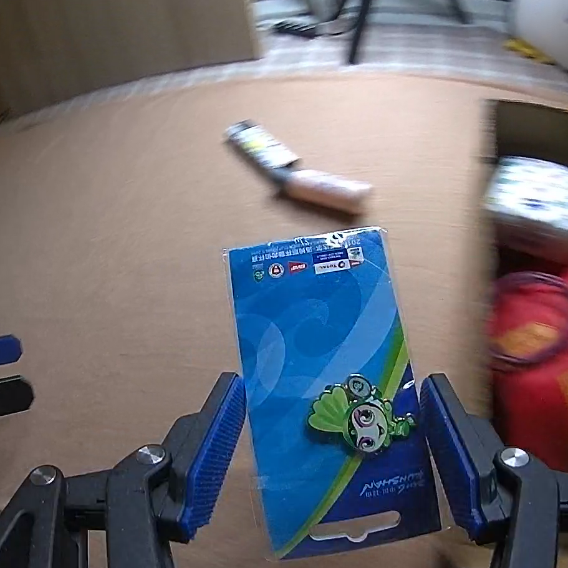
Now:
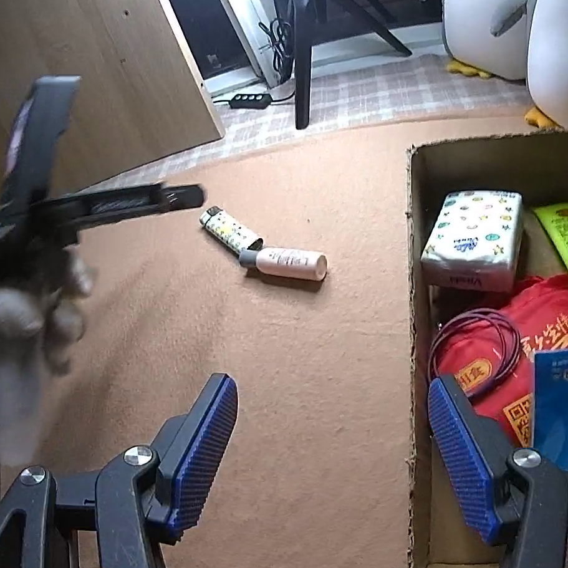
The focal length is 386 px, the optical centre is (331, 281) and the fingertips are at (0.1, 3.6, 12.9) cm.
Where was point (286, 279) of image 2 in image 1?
[319, 207]
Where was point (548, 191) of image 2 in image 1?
out of view
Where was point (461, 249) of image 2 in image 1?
[528, 208]
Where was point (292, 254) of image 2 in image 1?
[333, 180]
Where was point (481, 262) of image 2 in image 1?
[550, 225]
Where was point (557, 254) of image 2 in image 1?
out of view
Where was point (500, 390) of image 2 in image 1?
[557, 357]
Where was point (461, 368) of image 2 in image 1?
[517, 327]
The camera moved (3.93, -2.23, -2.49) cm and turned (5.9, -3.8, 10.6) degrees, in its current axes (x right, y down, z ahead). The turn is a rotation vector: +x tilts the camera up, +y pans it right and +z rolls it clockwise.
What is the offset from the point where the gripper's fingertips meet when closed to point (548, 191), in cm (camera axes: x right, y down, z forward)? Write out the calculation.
In image 1: out of view, so can't triangulate
Depth ~ 25.1 cm
Right of the camera ~ 16.3 cm
Down from the camera ~ -6.8 cm
Offset = (right, down, depth) - fingertips = (16.3, -6.8, 25.1) - (0.1, 3.6, 12.9) = (16.2, -10.4, 12.2) cm
Would closing now pinch that exact spot? no
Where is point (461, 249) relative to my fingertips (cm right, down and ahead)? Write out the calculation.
In image 1: (528, 208)
Lens distortion: too large to triangulate
Depth ~ 20.8 cm
Right of the camera ~ 7.3 cm
Down from the camera ~ -1.8 cm
Offset = (right, down, depth) - fingertips = (7.3, -1.8, 20.8) - (0.1, 3.6, 12.9) = (7.2, -5.4, 7.9) cm
Would closing now pinch that exact spot? no
